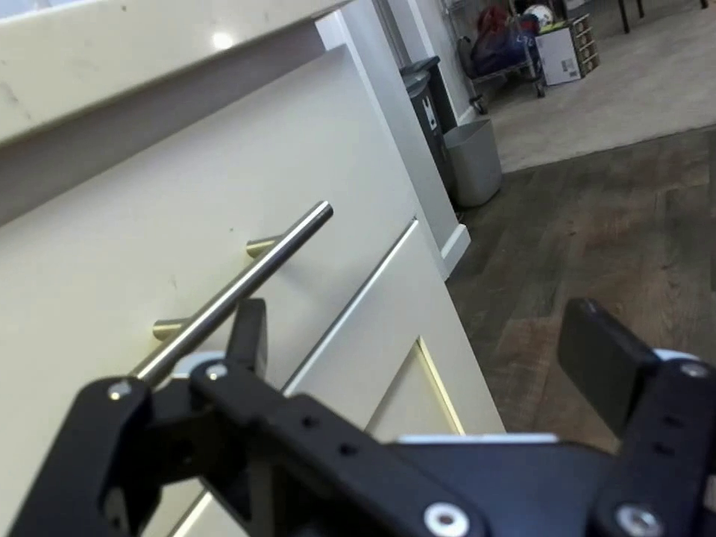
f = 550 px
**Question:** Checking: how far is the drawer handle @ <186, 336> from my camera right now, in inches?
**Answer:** The depth is 9.1 inches.

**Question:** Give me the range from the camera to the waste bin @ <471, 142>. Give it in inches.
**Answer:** Close to 81.4 inches.

